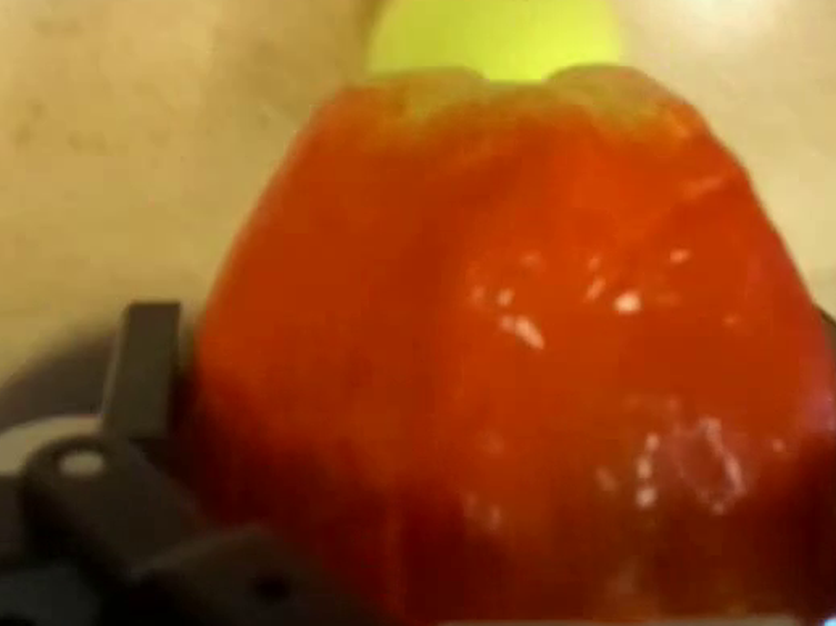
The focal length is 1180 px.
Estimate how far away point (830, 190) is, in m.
0.341
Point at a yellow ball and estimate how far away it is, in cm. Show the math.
Location: (495, 12)
Edge pixels: (383, 5), (616, 20)
Size in pixels = √((616 - 383)² + (20 - 5)²) = 233 px
True size ≈ 5.4 cm
Depth = focal length · true size / size in pixels = 1180 · 5.4 / 233 = 27.3 cm
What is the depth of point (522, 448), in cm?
11.8
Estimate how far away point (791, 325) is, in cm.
12.7
